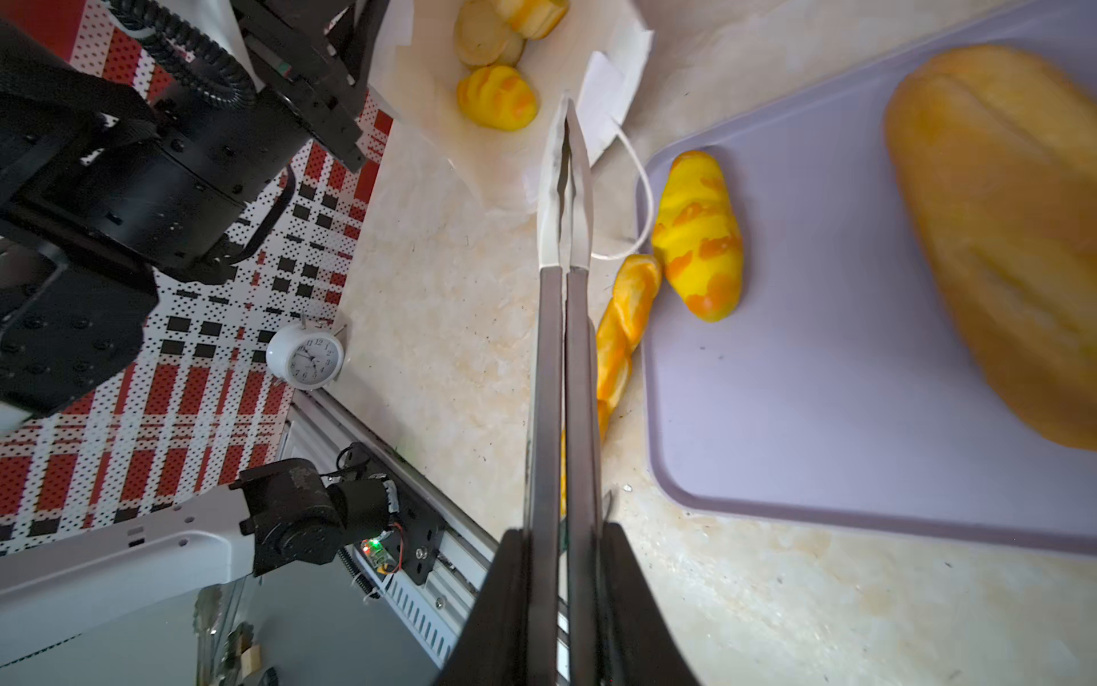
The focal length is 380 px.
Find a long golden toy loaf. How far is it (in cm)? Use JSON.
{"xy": [1009, 238], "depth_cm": 17.3}
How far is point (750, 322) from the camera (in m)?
0.27
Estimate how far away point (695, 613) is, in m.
0.27
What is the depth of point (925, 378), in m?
0.22
